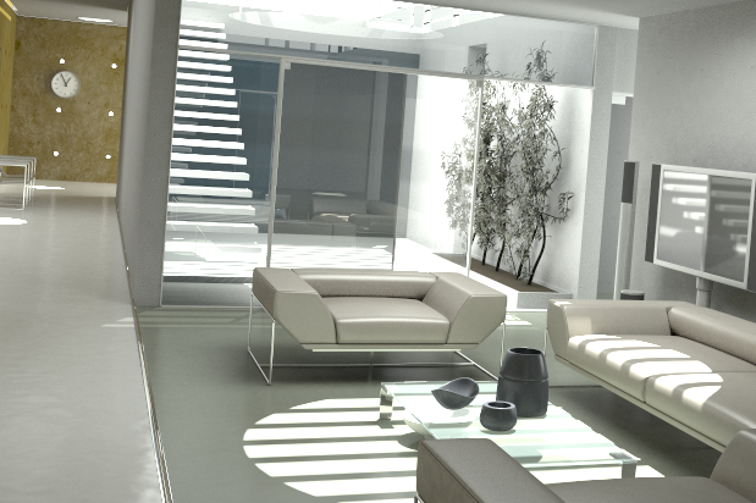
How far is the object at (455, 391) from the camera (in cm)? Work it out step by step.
Edge pixels: (439, 403), (477, 384)
Actual size ≈ 21.6 cm
Size in the image = sqrt((477 - 439)^2 + (403 - 384)^2) = 42 px
Focal length ≈ 1080 px
Distance from the camera = focal length * actual size / size in the image = 1080 * 21.6 / 42 = 555.4 cm
